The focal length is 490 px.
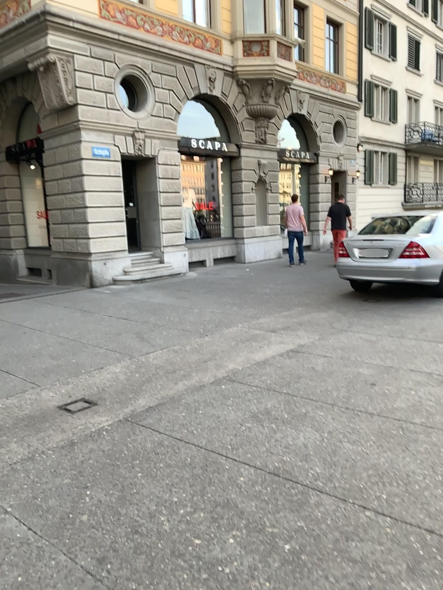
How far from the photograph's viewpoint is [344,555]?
2.12 meters

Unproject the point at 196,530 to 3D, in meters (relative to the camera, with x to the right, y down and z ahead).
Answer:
(-0.12, 1.12, 2.33)

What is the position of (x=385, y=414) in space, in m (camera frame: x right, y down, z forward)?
(1.17, 0.87, 3.53)

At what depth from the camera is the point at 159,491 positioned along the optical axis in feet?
8.84

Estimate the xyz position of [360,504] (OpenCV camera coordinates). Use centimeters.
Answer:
(69, 106, 246)

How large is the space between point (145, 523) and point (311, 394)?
197cm

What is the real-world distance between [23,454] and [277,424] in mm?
1719

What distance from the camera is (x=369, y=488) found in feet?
8.54

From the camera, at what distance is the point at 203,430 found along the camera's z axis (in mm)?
3438

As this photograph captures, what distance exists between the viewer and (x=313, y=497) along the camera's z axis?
255 cm

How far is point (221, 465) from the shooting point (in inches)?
116

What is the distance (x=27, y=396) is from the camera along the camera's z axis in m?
4.33

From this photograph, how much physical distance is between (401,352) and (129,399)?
8.99 ft

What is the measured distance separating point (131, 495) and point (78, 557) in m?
0.50

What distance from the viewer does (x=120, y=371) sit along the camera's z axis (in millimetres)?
4938

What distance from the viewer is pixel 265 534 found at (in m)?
2.28
